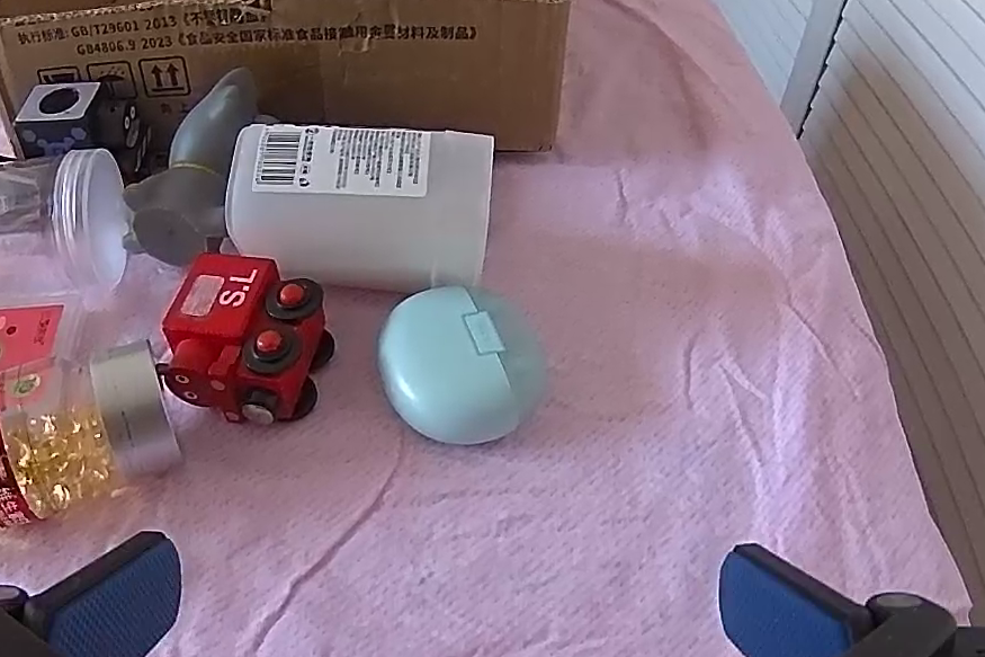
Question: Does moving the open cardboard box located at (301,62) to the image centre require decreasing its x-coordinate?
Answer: no

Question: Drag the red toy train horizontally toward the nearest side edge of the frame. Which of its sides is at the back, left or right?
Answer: right

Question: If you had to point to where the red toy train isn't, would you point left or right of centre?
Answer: right

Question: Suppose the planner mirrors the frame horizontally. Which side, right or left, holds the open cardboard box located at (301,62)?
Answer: right

